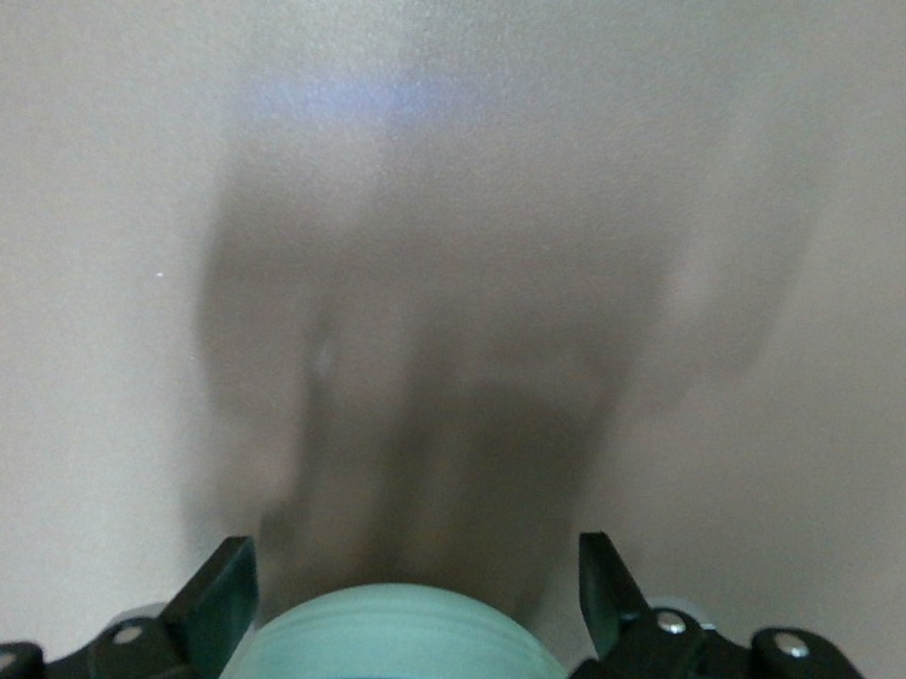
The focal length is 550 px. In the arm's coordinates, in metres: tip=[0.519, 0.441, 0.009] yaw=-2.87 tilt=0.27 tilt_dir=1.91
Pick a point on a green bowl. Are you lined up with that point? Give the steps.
Green bowl: at (412, 638)
Where the gripper would land: (420, 540)
Gap right in the image: about -0.002 m
Gap up in the image: about -0.003 m
Image right, in the arm's axes = (cos(yaw), sin(yaw)) = (cos(-2.87), sin(-2.87)) = (-0.963, -0.268)
Image up, in the arm's axes = (-sin(yaw), cos(yaw)) = (0.268, -0.963)
Move = gap right * image right + gap up * image up = -0.002 * (-0.963, -0.268) + (-0.003) * (0.268, -0.963) = (0.001, 0.003) m
Goal = tip + move = (0.519, 0.441) + (0.001, 0.003) = (0.520, 0.444) m
Length of the move = sqrt(0.001^2 + 0.003^2) = 0.003 m
Lined up (within 0.02 m)? 0.003 < 0.02, so yes
